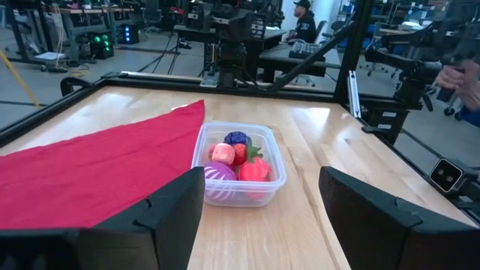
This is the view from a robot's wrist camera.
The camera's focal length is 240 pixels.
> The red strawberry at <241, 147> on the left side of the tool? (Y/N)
Y
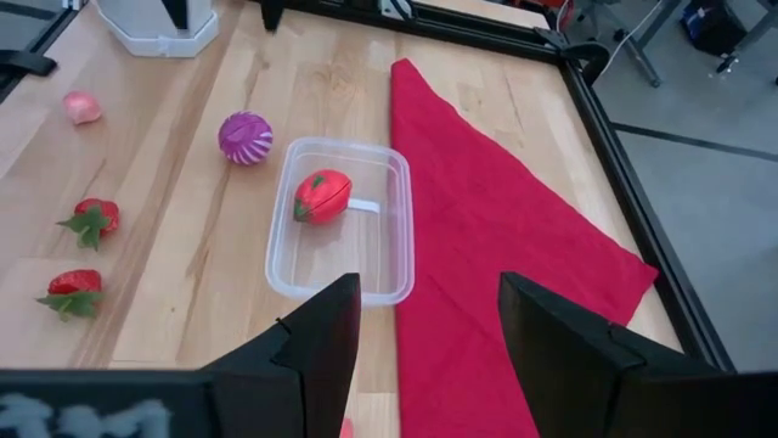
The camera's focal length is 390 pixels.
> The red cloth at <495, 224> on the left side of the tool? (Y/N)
N
